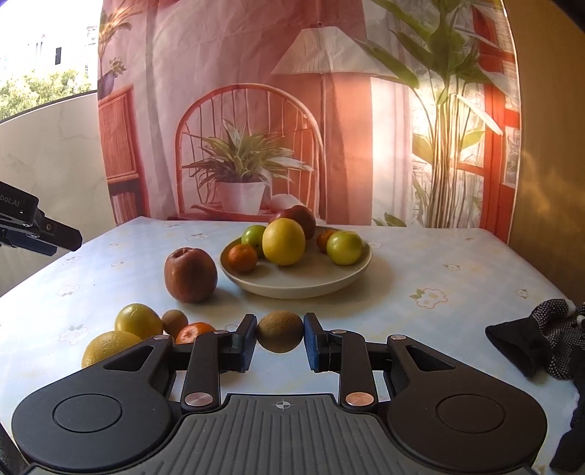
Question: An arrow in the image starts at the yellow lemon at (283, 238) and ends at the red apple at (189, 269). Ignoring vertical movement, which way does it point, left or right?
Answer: left

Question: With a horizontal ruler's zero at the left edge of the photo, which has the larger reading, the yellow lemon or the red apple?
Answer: the yellow lemon

